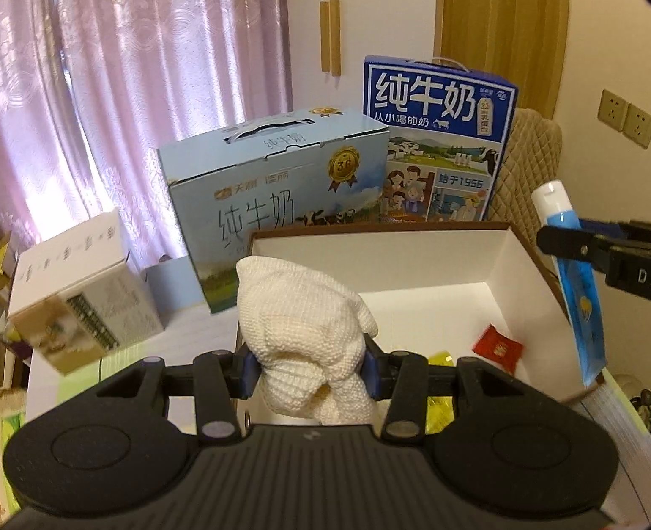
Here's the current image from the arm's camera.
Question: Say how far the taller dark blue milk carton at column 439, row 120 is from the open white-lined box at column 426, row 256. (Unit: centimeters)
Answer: About 20.0 centimeters, straight-line.

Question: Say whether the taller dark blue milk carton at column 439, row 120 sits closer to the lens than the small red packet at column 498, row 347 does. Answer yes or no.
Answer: No.

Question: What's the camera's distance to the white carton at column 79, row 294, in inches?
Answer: About 10.9 inches from the camera.

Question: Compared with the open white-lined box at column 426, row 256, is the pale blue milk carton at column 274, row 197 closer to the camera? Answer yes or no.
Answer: Yes.

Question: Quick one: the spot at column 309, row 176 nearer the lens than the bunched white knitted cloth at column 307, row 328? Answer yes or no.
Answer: No.

